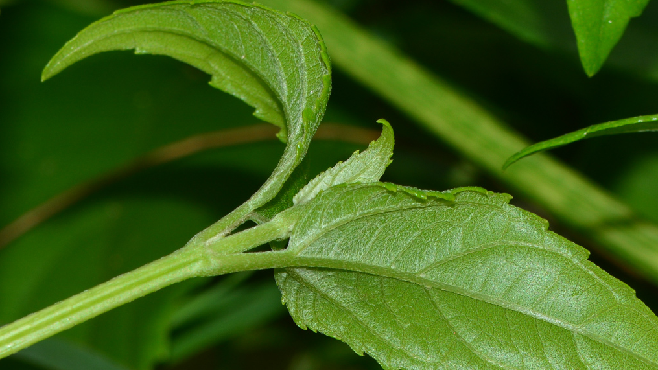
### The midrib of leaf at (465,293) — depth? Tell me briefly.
I'd estimate 147 millimeters.

